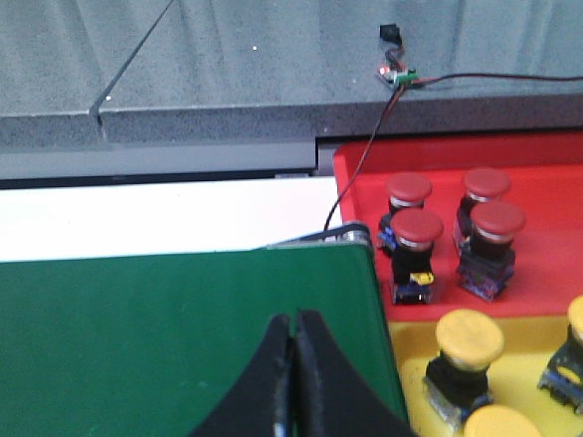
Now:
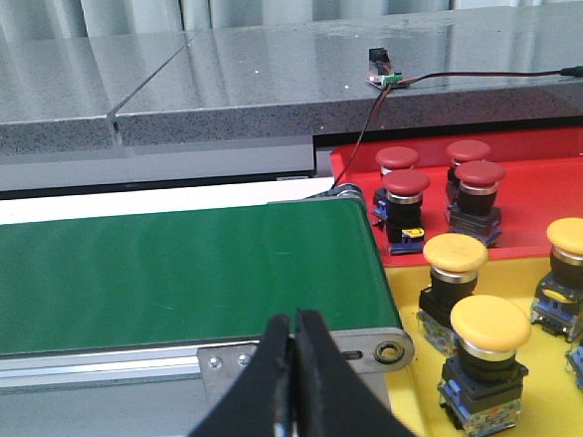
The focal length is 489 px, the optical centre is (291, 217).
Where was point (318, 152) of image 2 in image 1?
[321, 151]
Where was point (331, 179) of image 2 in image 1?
[334, 184]
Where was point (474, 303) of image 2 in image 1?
[489, 422]
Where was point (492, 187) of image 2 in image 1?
[509, 235]
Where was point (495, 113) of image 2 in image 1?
[515, 120]
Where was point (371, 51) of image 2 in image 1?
[382, 28]
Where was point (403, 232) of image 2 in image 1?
[411, 276]
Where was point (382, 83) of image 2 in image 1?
[394, 81]
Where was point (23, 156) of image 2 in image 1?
[0, 148]
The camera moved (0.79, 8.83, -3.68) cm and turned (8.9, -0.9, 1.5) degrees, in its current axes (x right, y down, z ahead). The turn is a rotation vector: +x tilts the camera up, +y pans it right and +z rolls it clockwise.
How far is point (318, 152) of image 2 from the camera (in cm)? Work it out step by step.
Same point in image 1: (321, 151)
Lens distortion: small
Corrected for the turn = (321, 151) rotated by (-8.9, 0.9, -1.5) degrees = (328, 226)
Disparity in y = 226 − 152 = 74 px
Pixels from centre = 226 − 217 = 9 px
Depth = (focal length × move down − pixels from centre × move ahead) ÷ disparity = (489 × 8.83 − 9 × (-3.68)) ÷ 74 = (4317.87 − (-33.12)) ÷ 74 = 4350.99 ÷ 74 = 58.8 cm
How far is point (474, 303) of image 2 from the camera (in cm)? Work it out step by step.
Same point in image 1: (489, 422)
Lens distortion: small
Corrected for the turn = (489, 422) rotated by (-8.9, 0.9, -1.5) degrees = (522, 514)
Disparity in y = 514 − 303 = 211 px
Pixels from centre = 514 − 217 = 297 px
Depth = (focal length × move down − pixels from centre × move ahead) ÷ disparity = (489 × 8.83 − 297 × (-3.68)) ÷ 211 = (4317.87 − (-1092.96)) ÷ 211 = 5410.83 ÷ 211 = 25.6 cm
